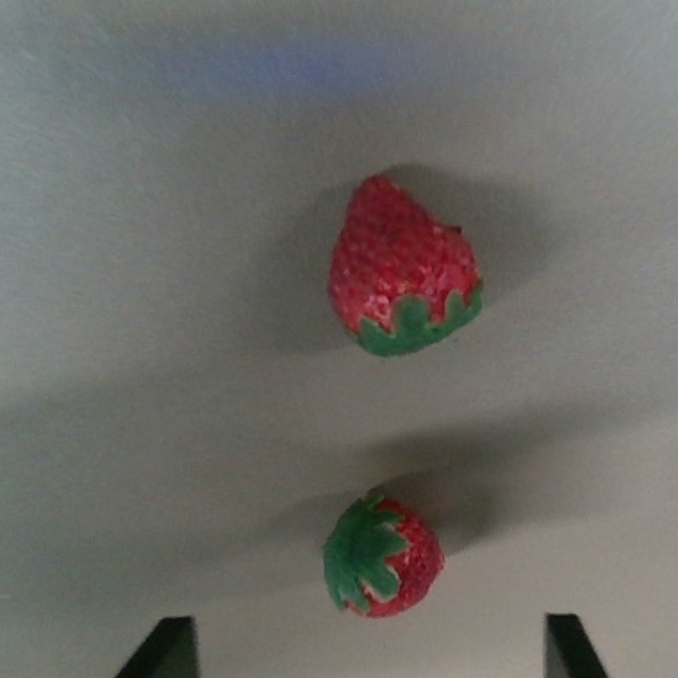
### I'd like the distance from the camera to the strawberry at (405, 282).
about 133 millimeters

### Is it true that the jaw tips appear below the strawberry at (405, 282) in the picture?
yes

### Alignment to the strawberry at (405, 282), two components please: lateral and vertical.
right by 9 millimeters and up by 82 millimeters

